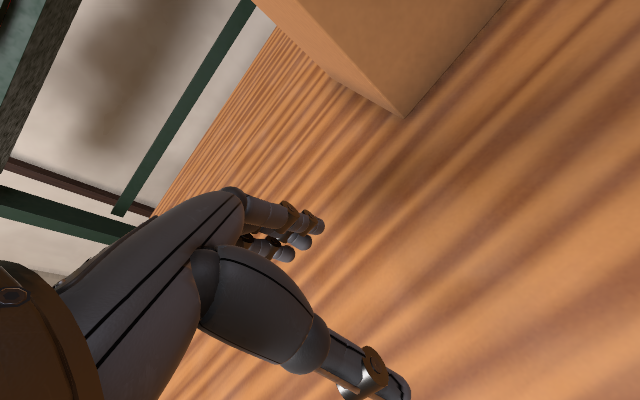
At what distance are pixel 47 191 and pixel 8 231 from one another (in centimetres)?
51.4

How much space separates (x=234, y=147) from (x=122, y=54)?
216.0cm

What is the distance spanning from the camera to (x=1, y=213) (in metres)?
1.50

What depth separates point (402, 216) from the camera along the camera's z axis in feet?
0.67

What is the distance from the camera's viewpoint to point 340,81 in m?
0.32

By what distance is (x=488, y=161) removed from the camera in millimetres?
175

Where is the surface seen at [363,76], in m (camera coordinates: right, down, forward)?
(0.032, -0.090, 0.207)

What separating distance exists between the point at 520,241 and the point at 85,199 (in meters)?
3.15

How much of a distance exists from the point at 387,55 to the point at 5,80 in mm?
1655

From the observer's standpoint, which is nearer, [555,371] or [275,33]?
[555,371]

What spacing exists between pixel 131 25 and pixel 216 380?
2.47 meters

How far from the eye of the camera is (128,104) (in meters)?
2.20

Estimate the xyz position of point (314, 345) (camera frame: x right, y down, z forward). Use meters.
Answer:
(-0.002, 0.044, 0.086)

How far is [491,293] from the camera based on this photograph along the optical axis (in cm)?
14.6

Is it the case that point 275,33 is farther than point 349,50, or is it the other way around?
point 275,33

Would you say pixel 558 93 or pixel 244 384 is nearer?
pixel 558 93

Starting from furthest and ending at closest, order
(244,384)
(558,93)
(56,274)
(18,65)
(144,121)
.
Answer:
(56,274)
(144,121)
(18,65)
(244,384)
(558,93)

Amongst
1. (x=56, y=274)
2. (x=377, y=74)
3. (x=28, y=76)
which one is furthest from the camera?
(x=56, y=274)

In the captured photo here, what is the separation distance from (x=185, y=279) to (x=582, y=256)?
16.1cm

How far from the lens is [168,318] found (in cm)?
6.0

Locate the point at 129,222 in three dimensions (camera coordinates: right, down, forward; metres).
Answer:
(-1.822, 0.215, 2.721)

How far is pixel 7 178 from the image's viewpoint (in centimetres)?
218.3

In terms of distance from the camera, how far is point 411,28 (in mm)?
199
